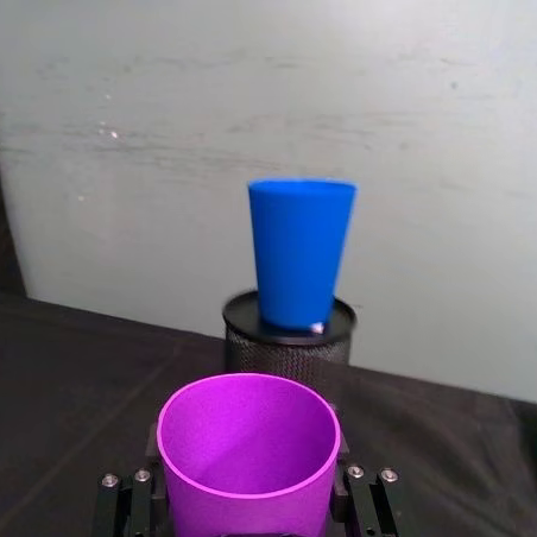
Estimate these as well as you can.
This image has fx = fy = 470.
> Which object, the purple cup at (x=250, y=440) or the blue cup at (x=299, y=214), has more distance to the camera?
The blue cup
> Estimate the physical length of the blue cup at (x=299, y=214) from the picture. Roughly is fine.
96 mm
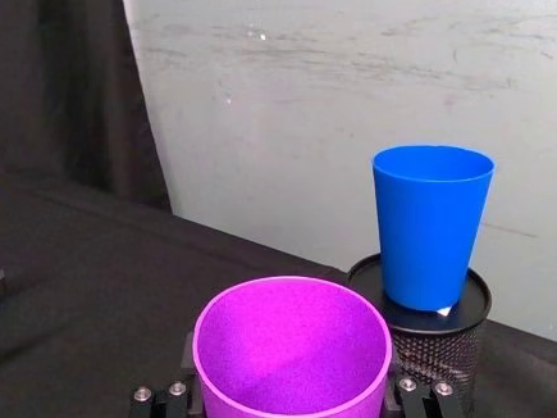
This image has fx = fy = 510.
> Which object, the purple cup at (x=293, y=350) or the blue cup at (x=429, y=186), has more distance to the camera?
The blue cup
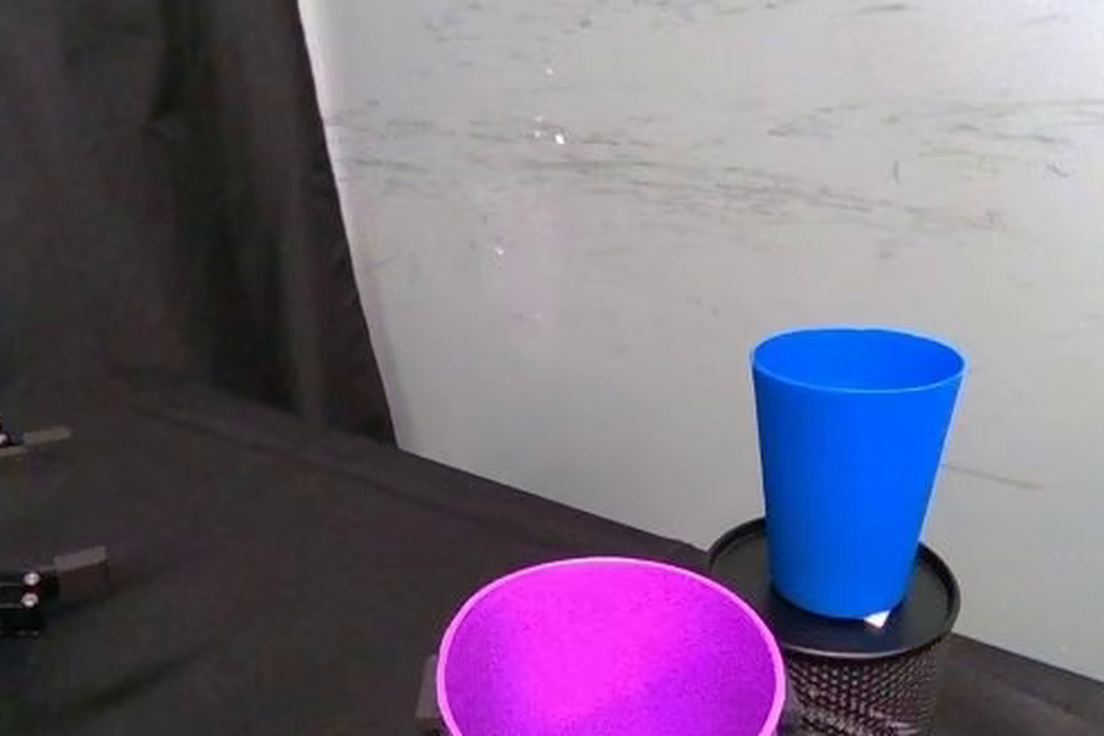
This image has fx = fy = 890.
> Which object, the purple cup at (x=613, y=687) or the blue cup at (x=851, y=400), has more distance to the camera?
The blue cup
